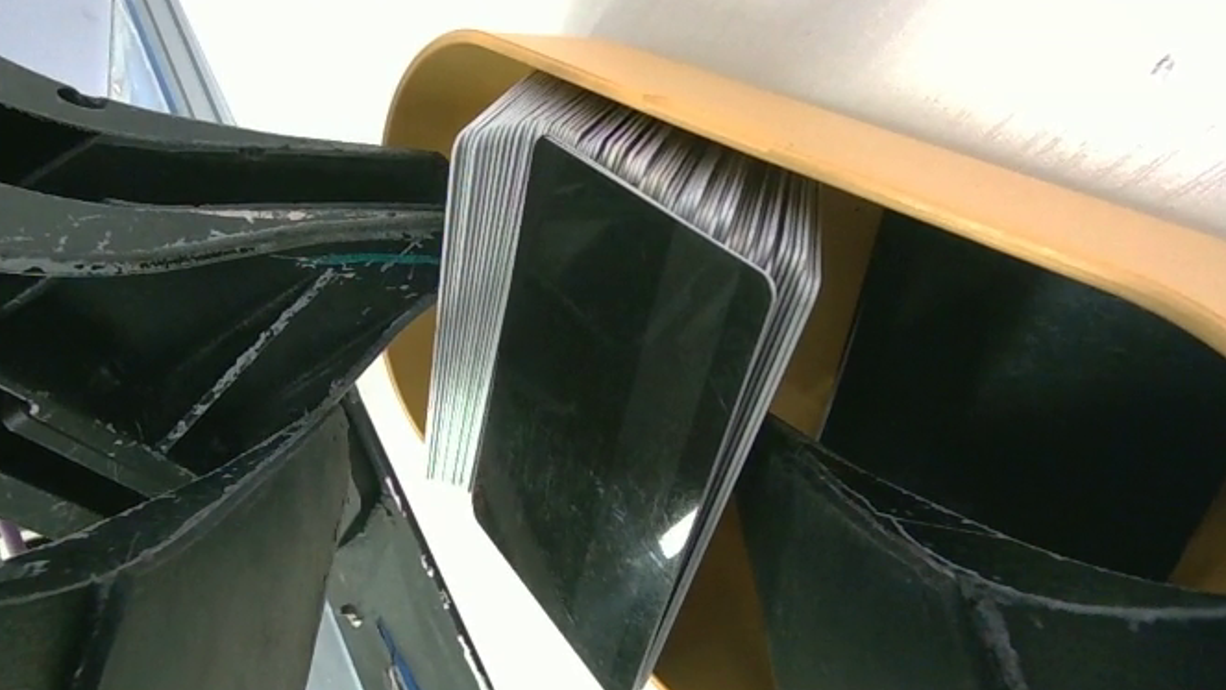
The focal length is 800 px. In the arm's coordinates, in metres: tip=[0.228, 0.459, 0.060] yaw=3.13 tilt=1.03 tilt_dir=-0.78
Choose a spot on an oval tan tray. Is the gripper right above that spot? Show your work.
Oval tan tray: pixel (968, 200)
Where the gripper would land: (536, 422)
Offset right in the picture ≈ 0.066 m
Offset up in the picture ≈ 0.045 m
Picture right, in the arm's axes = (cos(yaw), sin(yaw)) = (cos(3.13), sin(3.13)) = (-1.000, 0.012)
Picture up, in the arm's axes = (-sin(yaw), cos(yaw)) = (-0.012, -1.000)
Move = offset right × picture right + offset up × picture up = 0.066 × (-1.000, 0.012) + 0.045 × (-0.012, -1.000) = (-0.067, -0.044) m
Target = tip + move = (0.228, 0.459) + (-0.067, -0.044) = (0.161, 0.415) m
Length of the move = √((-0.067)² + (-0.044)²) = 0.080 m
Lined up (within 0.02 m)? 0.080 ≥ 0.02, so no
